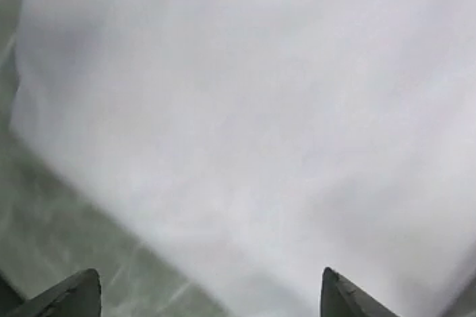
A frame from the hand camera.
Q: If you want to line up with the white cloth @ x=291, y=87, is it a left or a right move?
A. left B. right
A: B
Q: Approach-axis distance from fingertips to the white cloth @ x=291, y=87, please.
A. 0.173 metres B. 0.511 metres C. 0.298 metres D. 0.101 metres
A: D
